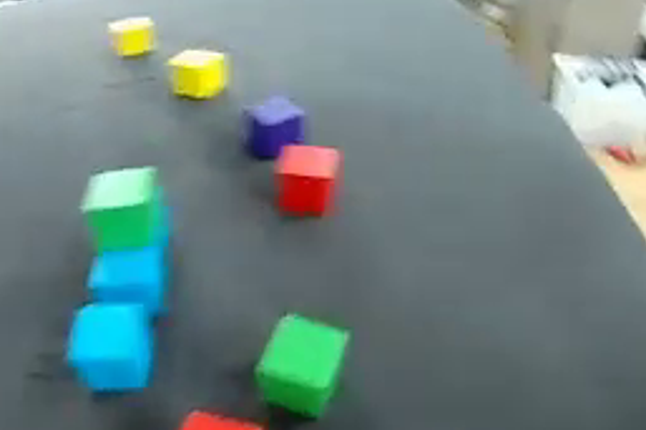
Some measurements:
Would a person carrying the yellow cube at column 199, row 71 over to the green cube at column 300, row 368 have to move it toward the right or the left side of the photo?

right

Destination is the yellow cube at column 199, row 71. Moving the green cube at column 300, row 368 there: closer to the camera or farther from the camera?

farther

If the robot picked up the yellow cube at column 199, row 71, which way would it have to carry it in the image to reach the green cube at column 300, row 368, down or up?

down

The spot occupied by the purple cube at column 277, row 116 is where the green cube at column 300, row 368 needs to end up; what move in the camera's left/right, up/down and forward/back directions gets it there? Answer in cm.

left: 0.2 centimeters, then up: 14.9 centimeters, then forward: 12.7 centimeters

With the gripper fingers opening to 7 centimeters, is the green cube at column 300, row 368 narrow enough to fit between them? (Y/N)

Y

